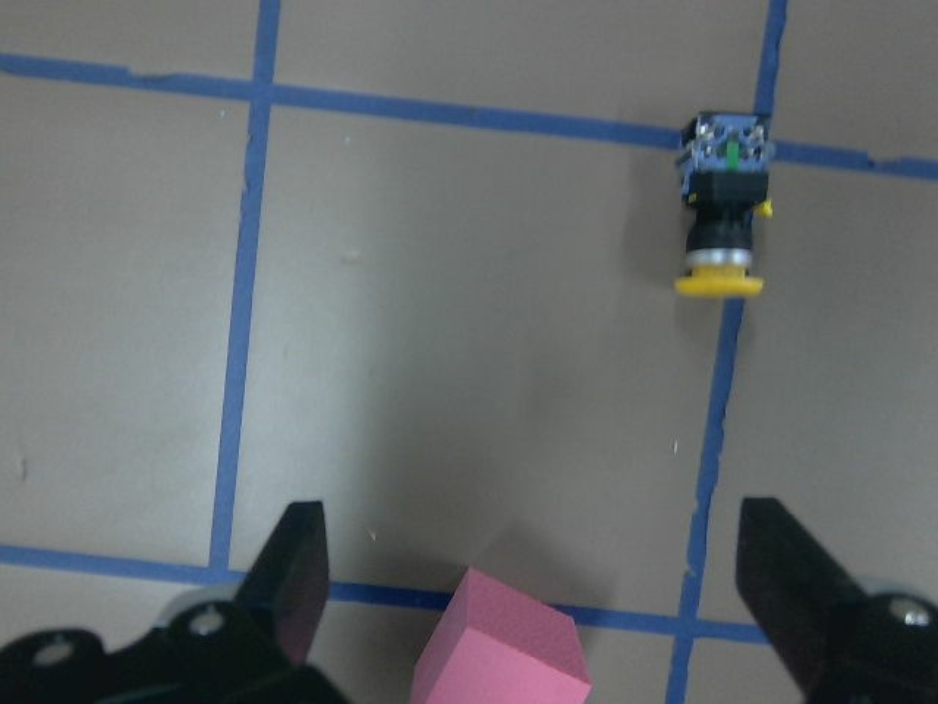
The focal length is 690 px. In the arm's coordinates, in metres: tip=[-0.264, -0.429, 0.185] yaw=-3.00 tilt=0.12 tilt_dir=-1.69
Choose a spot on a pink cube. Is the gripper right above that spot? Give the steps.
Pink cube: at (500, 649)
Where the gripper would land: (502, 397)
Offset right in the picture: about -0.004 m
Offset up in the picture: about -0.094 m
Picture right, in the arm's axes = (cos(yaw), sin(yaw)) = (cos(-3.00), sin(-3.00)) = (-0.990, -0.141)
Picture up, in the arm's axes = (-sin(yaw), cos(yaw)) = (0.141, -0.990)
Move = offset right * picture right + offset up * picture up = -0.004 * (-0.990, -0.141) + (-0.094) * (0.141, -0.990) = (-0.009, 0.094) m
New position = tip + move = (-0.264, -0.429) + (-0.009, 0.094) = (-0.273, -0.335) m
Length of the move = sqrt((-0.009)^2 + 0.094^2) = 0.094 m
Lined up (within 0.02 m)? 0.094 >= 0.02, so no
